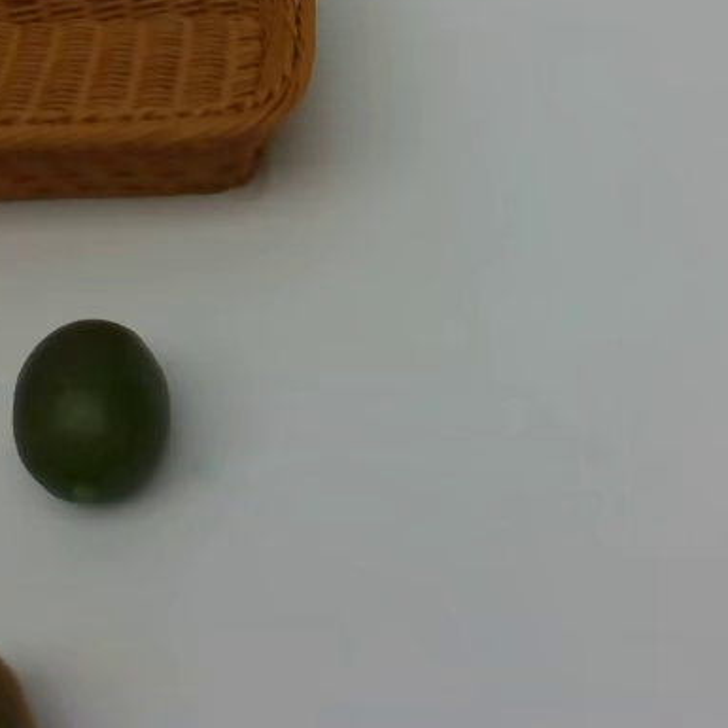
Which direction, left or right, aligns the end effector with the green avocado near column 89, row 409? left
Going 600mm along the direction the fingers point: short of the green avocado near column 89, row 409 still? no
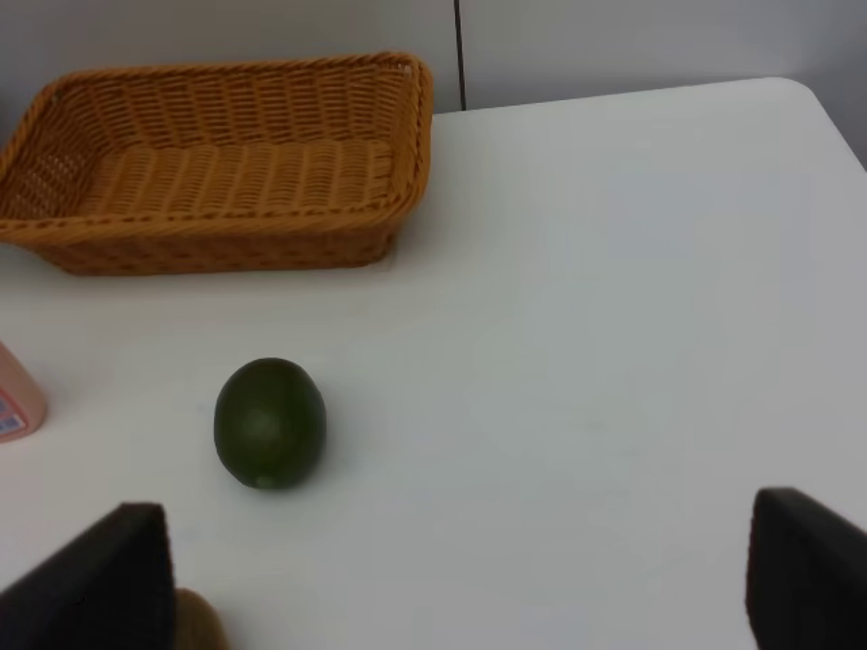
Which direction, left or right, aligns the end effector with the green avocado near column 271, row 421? left
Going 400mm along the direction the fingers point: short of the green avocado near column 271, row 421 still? no
